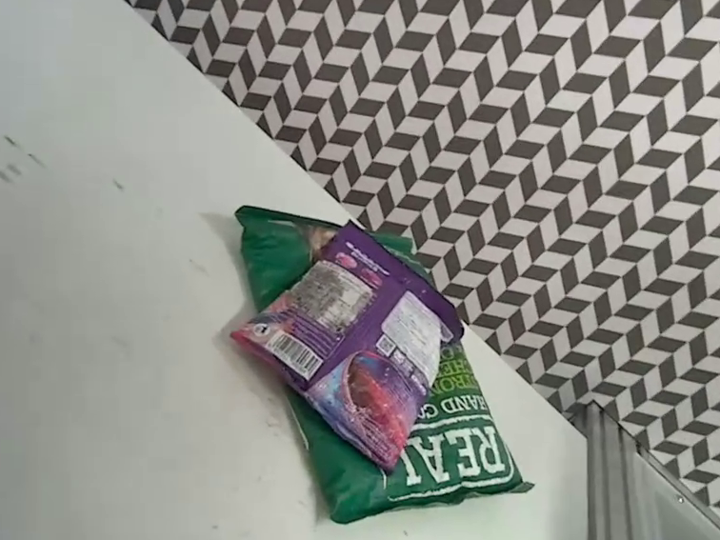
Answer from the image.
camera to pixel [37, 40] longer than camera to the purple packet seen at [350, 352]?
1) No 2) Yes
2) Yes
